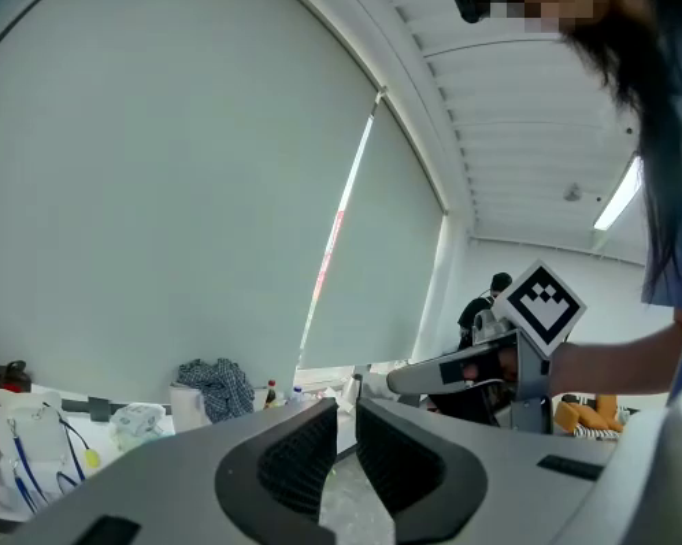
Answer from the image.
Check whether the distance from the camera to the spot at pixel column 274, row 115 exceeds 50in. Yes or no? no
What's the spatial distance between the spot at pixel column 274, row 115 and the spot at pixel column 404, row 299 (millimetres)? 1723mm
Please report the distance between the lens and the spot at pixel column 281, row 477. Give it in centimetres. 5.7cm
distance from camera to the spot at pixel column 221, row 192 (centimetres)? 66.6cm
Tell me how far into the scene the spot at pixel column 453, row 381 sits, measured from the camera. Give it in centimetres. 15.2cm
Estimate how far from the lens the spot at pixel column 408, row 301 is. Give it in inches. 78.7in
